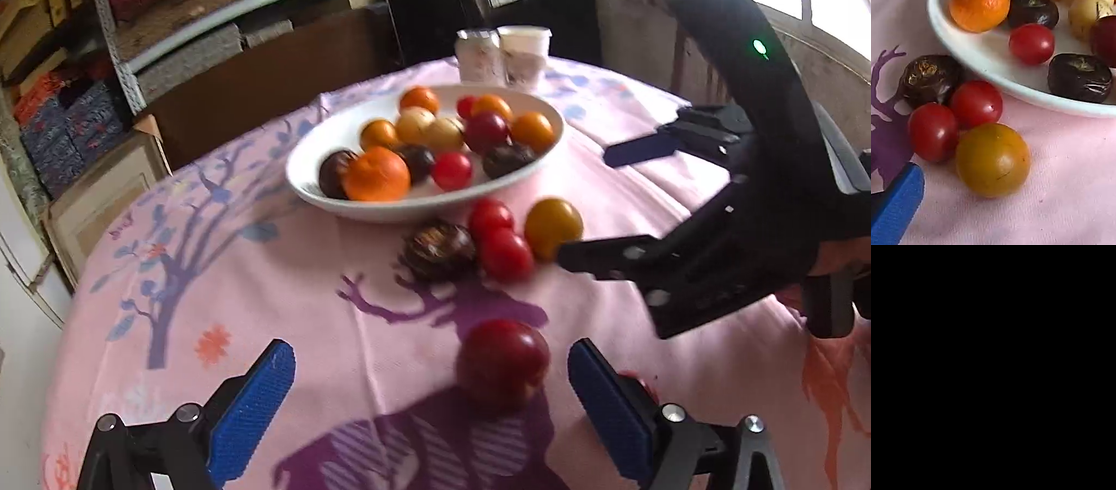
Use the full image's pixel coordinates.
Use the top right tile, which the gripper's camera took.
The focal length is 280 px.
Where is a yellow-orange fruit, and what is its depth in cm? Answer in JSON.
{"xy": [993, 160], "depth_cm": 12.2}
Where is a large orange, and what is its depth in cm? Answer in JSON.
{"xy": [979, 3], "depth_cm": 19.2}
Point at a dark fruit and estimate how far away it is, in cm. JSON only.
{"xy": [932, 80], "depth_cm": 16.3}
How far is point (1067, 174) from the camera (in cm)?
15.2
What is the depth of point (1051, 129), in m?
0.17
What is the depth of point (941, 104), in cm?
16.2
